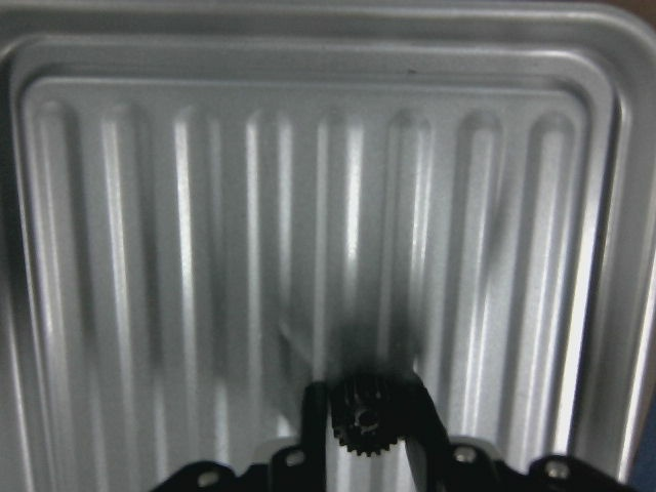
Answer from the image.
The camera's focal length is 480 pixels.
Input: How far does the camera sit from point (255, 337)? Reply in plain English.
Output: The camera's distance to point (255, 337) comes out to 14.8 centimetres.
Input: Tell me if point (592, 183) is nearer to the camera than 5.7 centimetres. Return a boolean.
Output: false
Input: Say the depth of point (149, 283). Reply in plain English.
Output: Point (149, 283) has a depth from the camera of 14.5 centimetres.
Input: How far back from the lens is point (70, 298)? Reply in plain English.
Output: The camera is separated from point (70, 298) by 14.6 centimetres.
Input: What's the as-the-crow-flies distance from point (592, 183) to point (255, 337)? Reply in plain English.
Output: A string stretched from point (592, 183) to point (255, 337) would measure 11.0 centimetres.
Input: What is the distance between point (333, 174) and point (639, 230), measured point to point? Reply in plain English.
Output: A string stretched from point (333, 174) to point (639, 230) would measure 9.0 centimetres.
